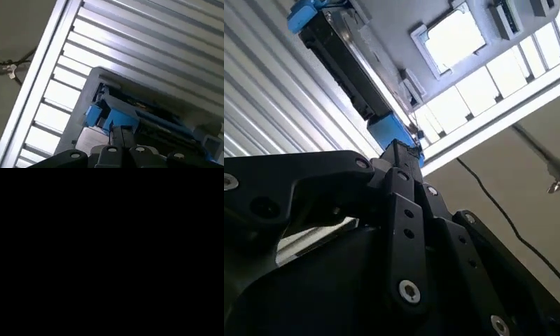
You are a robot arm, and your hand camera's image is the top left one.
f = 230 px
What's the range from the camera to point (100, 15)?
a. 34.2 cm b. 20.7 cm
a
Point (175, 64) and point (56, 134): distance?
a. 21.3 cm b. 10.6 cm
a
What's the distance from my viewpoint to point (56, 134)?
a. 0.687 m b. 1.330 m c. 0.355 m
c
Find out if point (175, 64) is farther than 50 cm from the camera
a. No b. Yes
a
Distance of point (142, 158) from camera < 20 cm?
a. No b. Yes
b
